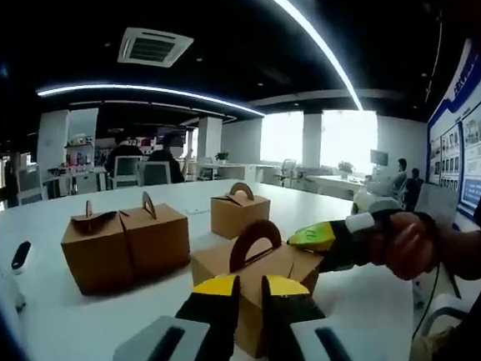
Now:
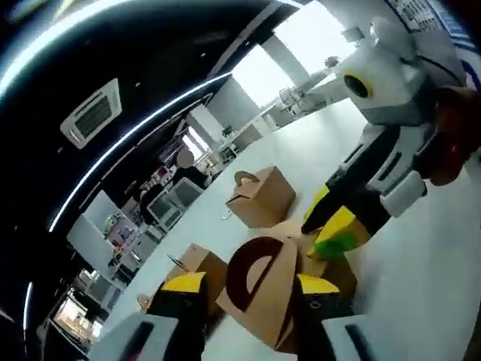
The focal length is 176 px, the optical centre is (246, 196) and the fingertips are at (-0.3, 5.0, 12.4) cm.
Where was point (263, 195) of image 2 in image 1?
[247, 213]
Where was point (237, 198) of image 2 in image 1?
[226, 201]
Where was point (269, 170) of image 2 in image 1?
[263, 199]
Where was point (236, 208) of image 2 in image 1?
[217, 208]
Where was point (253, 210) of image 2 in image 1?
[230, 219]
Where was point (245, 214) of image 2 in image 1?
[220, 218]
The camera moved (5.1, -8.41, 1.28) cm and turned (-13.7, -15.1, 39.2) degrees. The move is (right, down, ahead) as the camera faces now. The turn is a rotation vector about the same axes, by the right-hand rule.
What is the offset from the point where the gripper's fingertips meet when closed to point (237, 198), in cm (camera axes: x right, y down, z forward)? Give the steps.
Match in image 1: (226, 201)
Lens distortion: small
Corrected for the turn = (226, 201) rotated by (13.7, 15.1, -39.2) degrees = (263, 158)
Disparity in y = 158 − 198 = -40 px
Pixels from centre = 158 − 196 = -38 px
Depth = (focal length × move down − pixels from centre × move ahead) ÷ disparity = (176 × (-8.41) − (-38) × 1.28) ÷ (-40) = (-1480.16 − (-48.64)) ÷ (-40) = -1431.52 ÷ (-40) = 35.8 cm
Right of the camera = (x − centre x) × depth ÷ focal length = (237 − 246) × 35.8 ÷ 176 = -1.8 cm
Down from the camera = (y − centre y) × depth ÷ focal length = (198 − 196) × 35.8 ÷ 176 = 0.4 cm
Offset = (right, down, depth) − fingertips = (-1.8, 0.4, 35.8) − (-0.3, 5.0, 12.4) = (-1.5, -4.6, 23.4) cm
Between the fingers? no
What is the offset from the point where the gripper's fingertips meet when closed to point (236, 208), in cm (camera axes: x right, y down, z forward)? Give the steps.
Match in image 1: (217, 208)
Lens distortion: small
Corrected for the turn = (217, 208) rotated by (13.7, 15.1, -39.2) degrees = (260, 169)
Disparity in y = 169 − 208 = -39 px
Pixels from centre = 169 − 196 = -27 px
Depth = (focal length × move down − pixels from centre × move ahead) ÷ disparity = (176 × (-8.41) − (-27) × 1.28) ÷ (-39) = (-1480.16 − (-34.56)) ÷ (-39) = -1445.6 ÷ (-39) = 37.1 cm
Right of the camera = (x − centre x) × depth ÷ focal length = (236 − 246) × 37.1 ÷ 176 = -2.1 cm
Down from the camera = (y − centre y) × depth ÷ focal length = (208 − 196) × 37.1 ÷ 176 = 2.5 cm
Offset = (right, down, depth) − fingertips = (-2.1, 2.5, 37.1) − (-0.3, 5.0, 12.4) = (-1.8, -2.5, 24.7) cm
Between the fingers? no
